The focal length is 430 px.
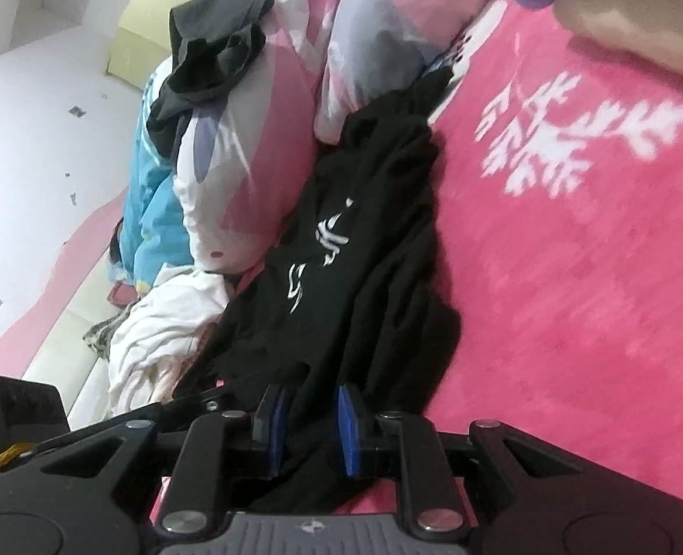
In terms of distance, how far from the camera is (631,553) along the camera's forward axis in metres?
0.04

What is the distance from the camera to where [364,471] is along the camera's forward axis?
8.7 centimetres

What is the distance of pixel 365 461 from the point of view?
8.6 centimetres

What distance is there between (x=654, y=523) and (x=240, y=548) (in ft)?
0.21

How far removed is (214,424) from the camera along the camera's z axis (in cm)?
8.6

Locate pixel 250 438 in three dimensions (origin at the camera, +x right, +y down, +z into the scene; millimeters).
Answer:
(-19, 35, 89)

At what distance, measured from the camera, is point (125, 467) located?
0.07 m

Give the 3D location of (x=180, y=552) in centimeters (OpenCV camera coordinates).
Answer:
(-2.1, 3.7, 4.8)

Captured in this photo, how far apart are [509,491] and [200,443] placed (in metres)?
0.06

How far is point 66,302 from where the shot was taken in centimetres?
96.5

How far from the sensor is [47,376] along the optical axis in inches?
33.30

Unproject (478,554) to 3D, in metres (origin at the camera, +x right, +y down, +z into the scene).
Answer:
(0.020, 0.039, 0.051)

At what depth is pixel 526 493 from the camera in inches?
2.42

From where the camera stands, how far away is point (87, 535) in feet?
0.16

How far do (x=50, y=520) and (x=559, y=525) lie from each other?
7.8 centimetres
